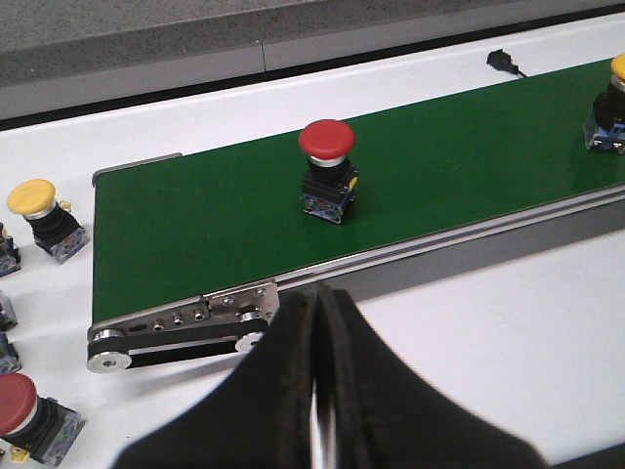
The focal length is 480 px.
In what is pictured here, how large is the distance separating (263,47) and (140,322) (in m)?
0.377

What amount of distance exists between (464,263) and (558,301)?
0.079 m

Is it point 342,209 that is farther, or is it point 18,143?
point 18,143

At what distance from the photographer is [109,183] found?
0.413 metres

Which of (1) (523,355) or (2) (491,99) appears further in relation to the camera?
(2) (491,99)

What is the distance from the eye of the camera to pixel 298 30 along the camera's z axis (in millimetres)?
574

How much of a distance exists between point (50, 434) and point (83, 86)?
39.4 centimetres

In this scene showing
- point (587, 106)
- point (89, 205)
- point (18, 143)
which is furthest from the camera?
point (18, 143)

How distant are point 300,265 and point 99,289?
0.145m

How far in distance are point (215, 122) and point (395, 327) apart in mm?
323

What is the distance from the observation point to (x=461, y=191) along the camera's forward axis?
0.386 meters

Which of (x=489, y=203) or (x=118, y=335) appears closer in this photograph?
(x=118, y=335)

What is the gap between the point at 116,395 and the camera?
0.364m

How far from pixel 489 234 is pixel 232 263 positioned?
202mm

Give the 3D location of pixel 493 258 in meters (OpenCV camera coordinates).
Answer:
(0.157, 0.040, 0.418)

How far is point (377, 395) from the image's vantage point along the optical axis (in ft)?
0.235

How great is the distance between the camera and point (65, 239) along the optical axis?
43.7 cm

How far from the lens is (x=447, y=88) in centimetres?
58.7

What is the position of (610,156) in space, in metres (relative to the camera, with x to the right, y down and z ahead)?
(0.247, -0.046, 0.400)

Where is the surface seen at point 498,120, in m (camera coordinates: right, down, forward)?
(0.169, -0.084, 0.438)

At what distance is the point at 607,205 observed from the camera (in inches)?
15.83

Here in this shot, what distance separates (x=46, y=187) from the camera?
0.408 meters

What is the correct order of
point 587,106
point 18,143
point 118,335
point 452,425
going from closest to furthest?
point 452,425 → point 118,335 → point 587,106 → point 18,143
